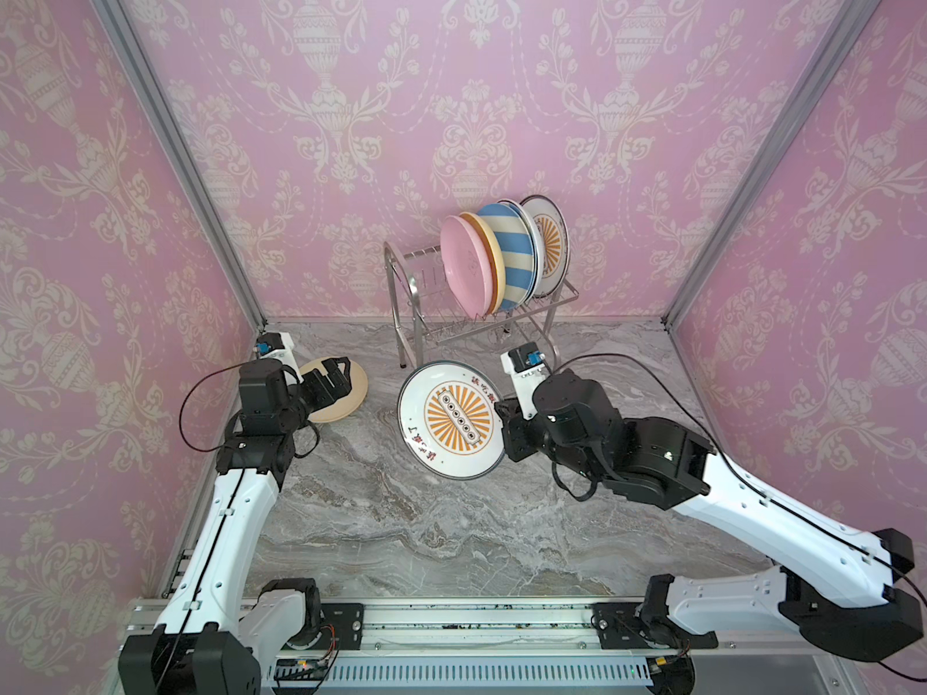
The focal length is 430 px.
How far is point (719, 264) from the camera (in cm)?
107.3
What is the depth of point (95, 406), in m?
0.703
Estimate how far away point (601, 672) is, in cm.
71.6
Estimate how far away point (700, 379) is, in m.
1.152
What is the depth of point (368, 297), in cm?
121.3
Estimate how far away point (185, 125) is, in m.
0.864
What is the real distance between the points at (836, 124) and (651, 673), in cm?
100.1
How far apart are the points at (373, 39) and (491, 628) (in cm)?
106.0
